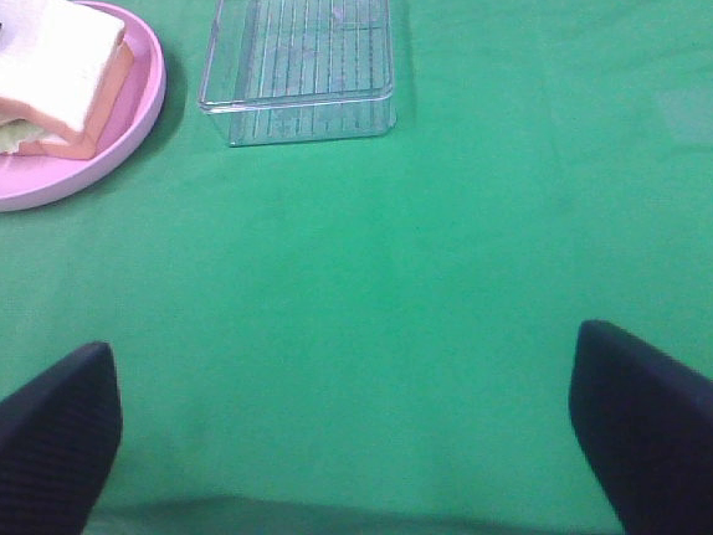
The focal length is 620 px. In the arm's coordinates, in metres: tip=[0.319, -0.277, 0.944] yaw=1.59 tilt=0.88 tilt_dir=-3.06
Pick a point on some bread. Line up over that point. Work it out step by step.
Bread: at (55, 66)
Where the gripper would land: (352, 491)
Gap right in the picture: about -0.204 m
Gap up in the picture: about 0.275 m
Picture right, in the arm's axes = (cos(yaw), sin(yaw)) = (cos(1.59), sin(1.59)) = (-0.019, 1.000)
Picture up, in the arm's axes = (-sin(yaw), cos(yaw)) = (-1.000, -0.019)
Move = gap right * picture right + gap up * picture up = -0.204 * (-0.019, 1.000) + 0.275 * (-1.000, -0.019) = (-0.271, -0.209) m
Goal = tip + move = (0.319, -0.277) + (-0.271, -0.209) = (0.048, -0.486) m
Length of the move = sqrt((-0.271)^2 + (-0.209)^2) = 0.342 m
Lined up before moving (within 0.02 m)? 0.342 >= 0.02, so no
